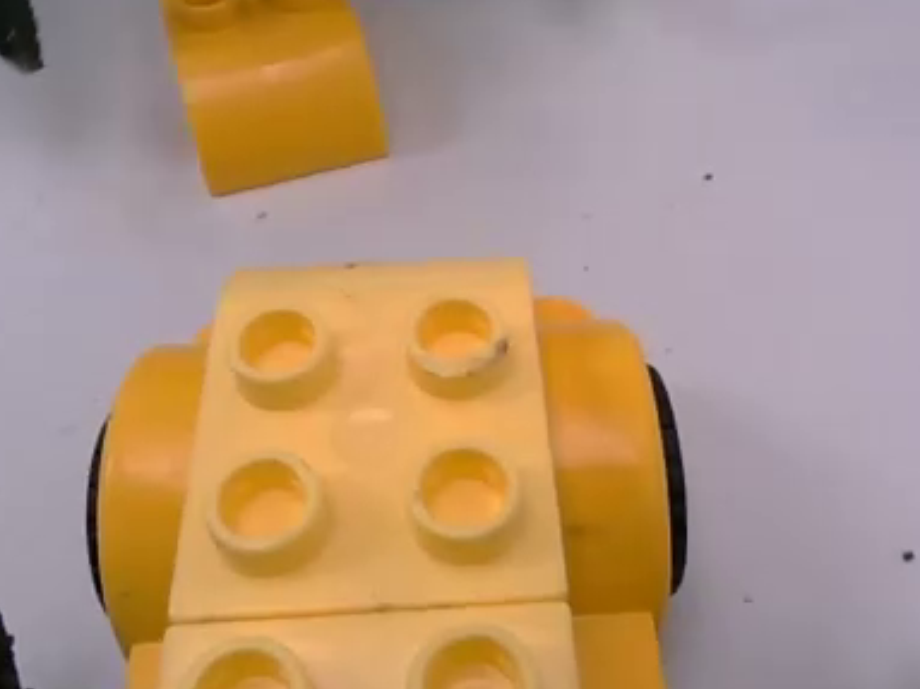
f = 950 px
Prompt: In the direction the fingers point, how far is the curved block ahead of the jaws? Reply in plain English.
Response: 8.7 cm from the fingertips.

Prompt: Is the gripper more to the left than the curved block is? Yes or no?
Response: No

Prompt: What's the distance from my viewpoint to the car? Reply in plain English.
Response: About 8.2 cm from the camera.

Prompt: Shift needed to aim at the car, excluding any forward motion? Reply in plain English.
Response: It needs 0.9 cm left and 2.1 cm up.

